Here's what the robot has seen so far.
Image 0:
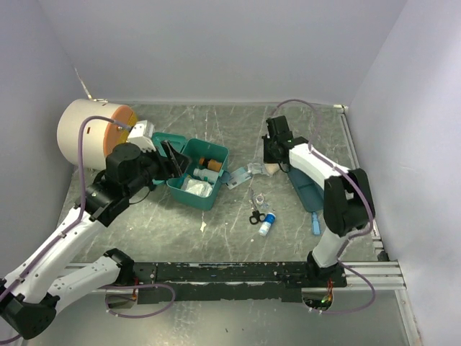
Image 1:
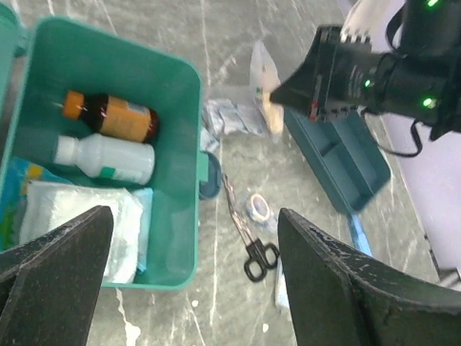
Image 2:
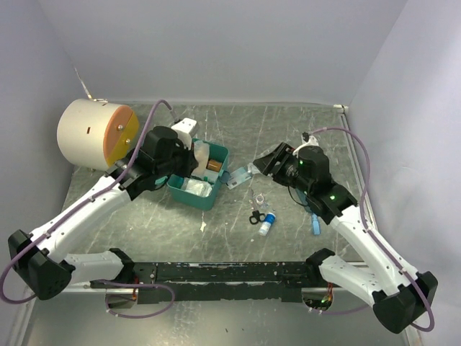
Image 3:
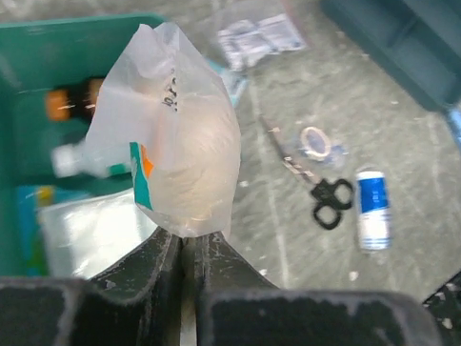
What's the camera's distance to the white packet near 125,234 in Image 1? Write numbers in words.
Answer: three hundred sixty-eight millimetres
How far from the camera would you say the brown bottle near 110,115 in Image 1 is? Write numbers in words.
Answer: three hundred eighty-seven millimetres
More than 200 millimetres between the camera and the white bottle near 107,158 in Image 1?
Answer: yes
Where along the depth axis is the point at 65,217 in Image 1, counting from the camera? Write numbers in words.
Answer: three hundred thirty-two millimetres
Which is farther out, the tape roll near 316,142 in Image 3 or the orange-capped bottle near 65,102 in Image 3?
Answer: the tape roll
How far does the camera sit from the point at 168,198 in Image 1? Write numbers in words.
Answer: three hundred seventy-four millimetres
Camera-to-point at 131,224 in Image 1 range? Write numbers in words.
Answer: three hundred seventy-one millimetres
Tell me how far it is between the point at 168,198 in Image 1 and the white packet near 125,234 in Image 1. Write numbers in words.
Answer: fifty-five millimetres
